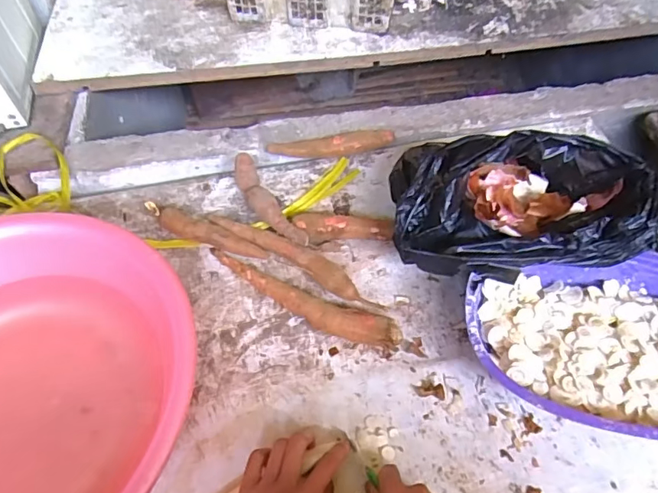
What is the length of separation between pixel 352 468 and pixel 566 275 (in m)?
0.347

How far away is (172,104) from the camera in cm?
146.8

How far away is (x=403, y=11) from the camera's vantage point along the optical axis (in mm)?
960

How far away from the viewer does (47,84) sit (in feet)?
2.731

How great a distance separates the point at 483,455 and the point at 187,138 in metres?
0.629

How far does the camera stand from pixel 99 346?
0.580m

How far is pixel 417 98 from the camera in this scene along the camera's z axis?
176.7cm

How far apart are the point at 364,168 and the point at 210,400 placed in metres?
0.411

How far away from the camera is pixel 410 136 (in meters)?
0.790

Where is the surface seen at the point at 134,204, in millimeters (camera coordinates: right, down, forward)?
(-293, -63, 737)

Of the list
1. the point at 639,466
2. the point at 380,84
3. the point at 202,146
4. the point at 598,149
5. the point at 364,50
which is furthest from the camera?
the point at 380,84

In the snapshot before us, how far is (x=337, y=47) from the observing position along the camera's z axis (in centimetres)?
88.4

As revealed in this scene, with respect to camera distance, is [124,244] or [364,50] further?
[364,50]

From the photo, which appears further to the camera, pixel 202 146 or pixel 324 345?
pixel 202 146

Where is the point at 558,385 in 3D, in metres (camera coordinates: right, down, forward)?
(0.238, 0.144, 0.509)

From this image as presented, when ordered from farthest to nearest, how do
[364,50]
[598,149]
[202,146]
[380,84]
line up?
[380,84], [364,50], [202,146], [598,149]

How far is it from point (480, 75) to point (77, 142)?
4.862 ft

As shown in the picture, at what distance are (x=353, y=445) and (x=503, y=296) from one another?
0.799ft

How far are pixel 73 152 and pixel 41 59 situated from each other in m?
0.217

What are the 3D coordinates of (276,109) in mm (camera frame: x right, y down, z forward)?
(-182, -474, 1699)

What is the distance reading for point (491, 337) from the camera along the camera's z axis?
0.551 meters

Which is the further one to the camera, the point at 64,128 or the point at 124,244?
the point at 64,128

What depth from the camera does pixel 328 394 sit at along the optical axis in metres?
0.552
